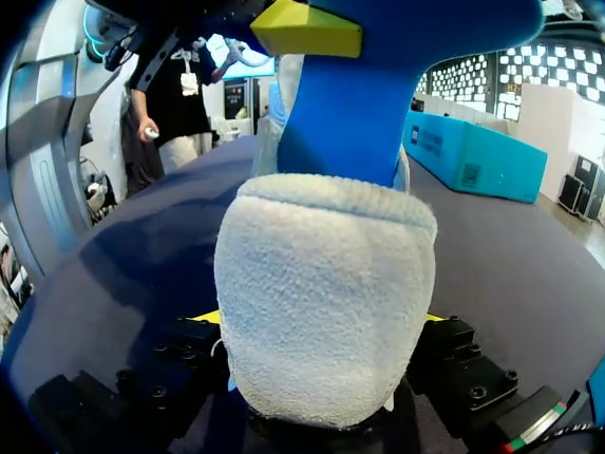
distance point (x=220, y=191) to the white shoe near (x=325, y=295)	34.8 cm
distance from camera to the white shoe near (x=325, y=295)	4.6 cm
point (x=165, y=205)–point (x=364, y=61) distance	35.8 cm
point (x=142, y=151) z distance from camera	202.2 cm
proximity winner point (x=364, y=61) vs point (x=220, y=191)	point (x=364, y=61)
